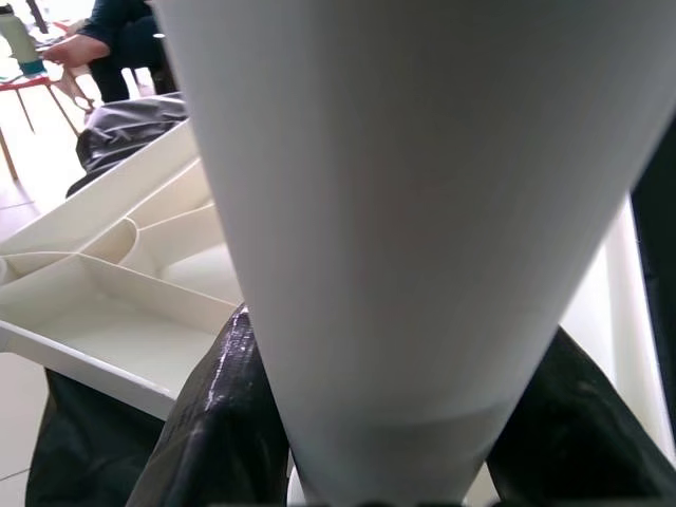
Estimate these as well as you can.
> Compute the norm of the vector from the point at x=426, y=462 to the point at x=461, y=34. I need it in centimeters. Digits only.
5.4
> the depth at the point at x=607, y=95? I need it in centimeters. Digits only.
4.2
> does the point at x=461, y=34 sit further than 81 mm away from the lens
No.
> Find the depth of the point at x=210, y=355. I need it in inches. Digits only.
2.6
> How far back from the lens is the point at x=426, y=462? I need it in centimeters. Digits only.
6.0
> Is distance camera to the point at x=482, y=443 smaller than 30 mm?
No.
